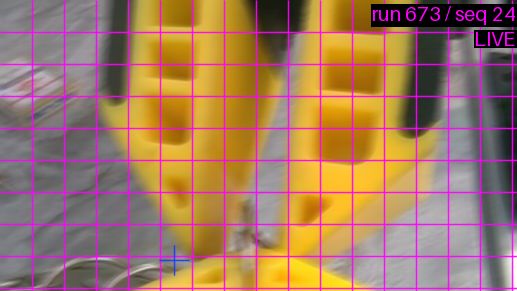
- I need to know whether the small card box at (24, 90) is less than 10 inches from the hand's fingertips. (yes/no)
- no
